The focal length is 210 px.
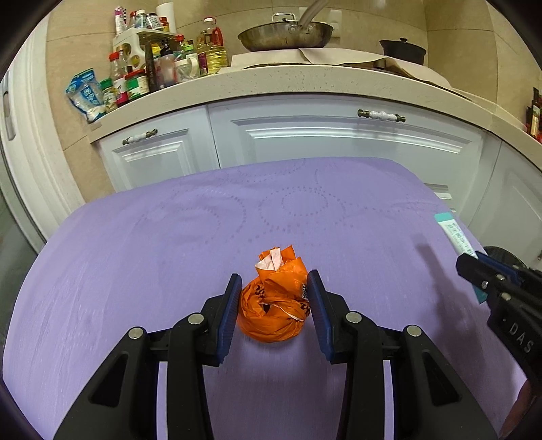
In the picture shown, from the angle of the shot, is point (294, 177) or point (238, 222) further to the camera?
point (294, 177)

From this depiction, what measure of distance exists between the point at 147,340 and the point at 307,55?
59.6 centimetres

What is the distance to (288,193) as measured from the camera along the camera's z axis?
27.4 centimetres

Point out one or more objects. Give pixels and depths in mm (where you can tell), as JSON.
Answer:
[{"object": "crumpled orange plastic bag", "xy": [274, 298], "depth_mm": 102}, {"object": "purple tablecloth", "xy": [203, 230], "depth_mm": 232}, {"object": "wok", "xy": [285, 34]}, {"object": "sachet", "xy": [456, 234]}]

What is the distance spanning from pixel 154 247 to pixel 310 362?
0.669 feet

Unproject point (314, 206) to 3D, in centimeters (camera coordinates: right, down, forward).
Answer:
(4.9, -2.5, 24.6)

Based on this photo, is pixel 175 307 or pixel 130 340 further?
pixel 175 307

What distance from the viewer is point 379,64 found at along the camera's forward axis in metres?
0.358

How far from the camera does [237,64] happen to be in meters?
0.434

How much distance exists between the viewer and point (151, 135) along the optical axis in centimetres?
41.0

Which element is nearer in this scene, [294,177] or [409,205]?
[409,205]

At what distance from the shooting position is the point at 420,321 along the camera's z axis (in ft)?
0.412

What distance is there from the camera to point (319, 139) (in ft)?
1.437

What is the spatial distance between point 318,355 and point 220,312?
3.41 inches

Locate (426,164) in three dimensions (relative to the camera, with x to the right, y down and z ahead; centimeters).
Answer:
(41.7, -17.2, 43.9)

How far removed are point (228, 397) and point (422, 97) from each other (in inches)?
23.01

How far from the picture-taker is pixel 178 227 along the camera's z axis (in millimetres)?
240

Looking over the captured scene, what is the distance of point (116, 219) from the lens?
10.71 inches
